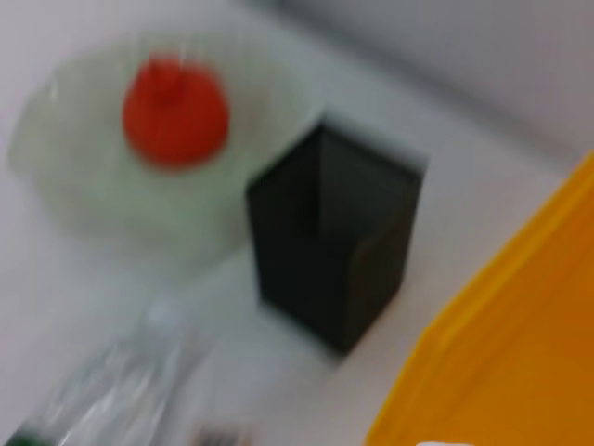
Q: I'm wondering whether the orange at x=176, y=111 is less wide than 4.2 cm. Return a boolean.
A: False
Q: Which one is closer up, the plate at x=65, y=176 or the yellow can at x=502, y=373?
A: yellow can
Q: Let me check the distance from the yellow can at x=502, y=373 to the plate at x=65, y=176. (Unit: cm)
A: 34.2
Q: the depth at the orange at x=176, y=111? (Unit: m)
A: 0.433
